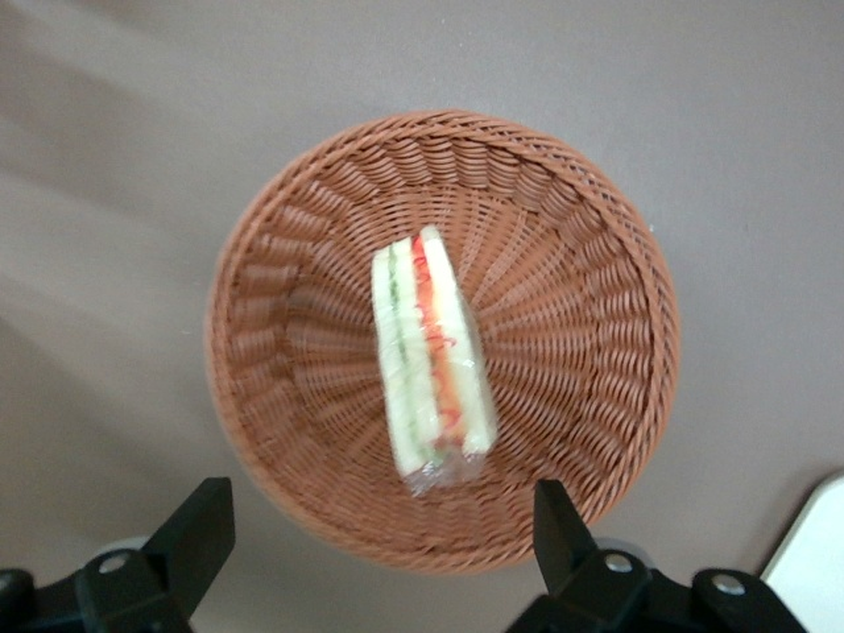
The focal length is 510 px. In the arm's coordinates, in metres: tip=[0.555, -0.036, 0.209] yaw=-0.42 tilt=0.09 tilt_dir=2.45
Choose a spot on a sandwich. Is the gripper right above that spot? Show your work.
Sandwich: pixel (430, 363)
Spot straight below the gripper: (417, 397)
Error right in the picture ≈ 0.005 m
Error up in the picture ≈ 0.015 m
Picture right, in the arm's axes = (cos(yaw), sin(yaw)) = (cos(-0.42), sin(-0.42)) = (0.913, -0.408)
Picture up, in the arm's axes = (-sin(yaw), cos(yaw)) = (0.408, 0.913)
Move = error right × picture right + error up × picture up = 0.005 × (0.913, -0.408) + 0.015 × (0.408, 0.913) = (0.011, 0.012) m
Target = tip + move = (0.555, -0.036) + (0.011, 0.012) = (0.566, -0.024) m
Distance to move = √(0.011² + 0.012²) = 0.016 m
Lined up (within 0.02 m)? 0.016 < 0.02, so yes
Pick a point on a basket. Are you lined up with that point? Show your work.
Basket: pixel (264, 264)
Spot straight below the gripper: (417, 397)
Error right in the picture ≈ -0.108 m
Error up in the picture ≈ 0.067 m
Picture right, in the arm's axes = (cos(yaw), sin(yaw)) = (cos(-0.42), sin(-0.42)) = (0.913, -0.408)
Picture up, in the arm's axes = (-sin(yaw), cos(yaw)) = (0.408, 0.913)
Move = error right × picture right + error up × picture up = -0.108 × (0.913, -0.408) + 0.067 × (0.408, 0.913) = (-0.071, 0.105) m
Target = tip + move = (0.555, -0.036) + (-0.071, 0.105) = (0.484, 0.069) m
Distance to move = √((-0.071)² + 0.105²) = 0.127 m
Lined up (within 0.02 m)? 0.127 ≥ 0.02, so no
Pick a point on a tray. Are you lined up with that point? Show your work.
Tray: pixel (814, 566)
Spot straight below the gripper: (417, 397)
Error right in the picture ≈ 0.278 m
Error up in the picture ≈ -0.159 m
Picture right, in the arm's axes = (cos(yaw), sin(yaw)) = (cos(-0.42), sin(-0.42)) = (0.913, -0.408)
Picture up, in the arm's axes = (-sin(yaw), cos(yaw)) = (0.408, 0.913)
Move = error right × picture right + error up × picture up = 0.278 × (0.913, -0.408) + (-0.159) × (0.408, 0.913) = (0.189, -0.259) m
Target = tip + move = (0.555, -0.036) + (0.189, -0.259) = (0.744, -0.295) m
Distance to move = √(0.189² + (-0.259)²) = 0.321 m
Lined up (within 0.02 m)? 0.321 ≥ 0.02, so no
